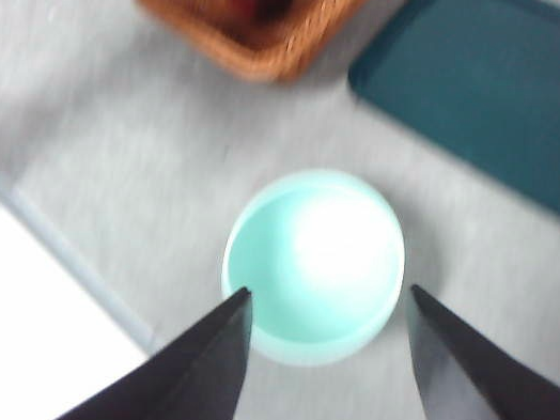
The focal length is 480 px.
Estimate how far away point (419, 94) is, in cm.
39.5
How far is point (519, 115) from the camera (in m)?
0.369
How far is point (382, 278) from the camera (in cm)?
34.4
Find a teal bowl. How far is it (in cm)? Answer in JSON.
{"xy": [314, 247], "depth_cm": 37.2}
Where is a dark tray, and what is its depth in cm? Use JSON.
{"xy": [543, 96], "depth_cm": 37.0}
